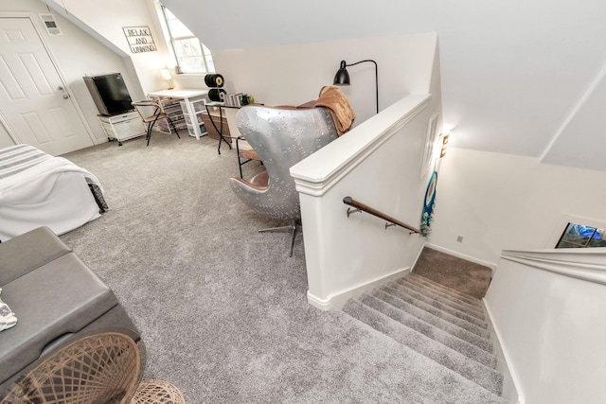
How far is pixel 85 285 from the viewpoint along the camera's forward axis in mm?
1348

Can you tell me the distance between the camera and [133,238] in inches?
97.0

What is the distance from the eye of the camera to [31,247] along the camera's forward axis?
164 centimetres

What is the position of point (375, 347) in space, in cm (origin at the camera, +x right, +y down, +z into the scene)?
(36, 73, 133)

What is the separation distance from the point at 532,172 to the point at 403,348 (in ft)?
10.4

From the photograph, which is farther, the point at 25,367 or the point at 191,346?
the point at 191,346

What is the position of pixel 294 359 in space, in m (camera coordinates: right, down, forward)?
(-0.04, 0.78, 1.33)

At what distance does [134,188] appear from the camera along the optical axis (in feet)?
11.2

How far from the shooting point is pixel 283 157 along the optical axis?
63.6 inches

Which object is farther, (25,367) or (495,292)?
(495,292)

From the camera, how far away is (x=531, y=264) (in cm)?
162

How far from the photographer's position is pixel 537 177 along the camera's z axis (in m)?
3.24

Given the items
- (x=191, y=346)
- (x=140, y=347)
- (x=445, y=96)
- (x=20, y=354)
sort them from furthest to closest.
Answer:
(x=445, y=96), (x=191, y=346), (x=20, y=354), (x=140, y=347)

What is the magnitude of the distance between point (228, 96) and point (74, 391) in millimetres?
3710

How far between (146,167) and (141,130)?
195 cm

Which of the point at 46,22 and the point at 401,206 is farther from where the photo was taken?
the point at 46,22

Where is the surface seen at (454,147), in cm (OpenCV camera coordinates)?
(202, -73, 356)

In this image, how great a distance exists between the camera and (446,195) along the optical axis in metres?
3.99

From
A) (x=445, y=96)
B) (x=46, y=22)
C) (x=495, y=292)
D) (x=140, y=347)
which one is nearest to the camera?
(x=140, y=347)

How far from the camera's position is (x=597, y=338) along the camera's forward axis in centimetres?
86

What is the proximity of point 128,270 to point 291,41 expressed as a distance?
278 centimetres

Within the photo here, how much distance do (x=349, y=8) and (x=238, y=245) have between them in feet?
7.16

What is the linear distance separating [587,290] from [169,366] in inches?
72.9
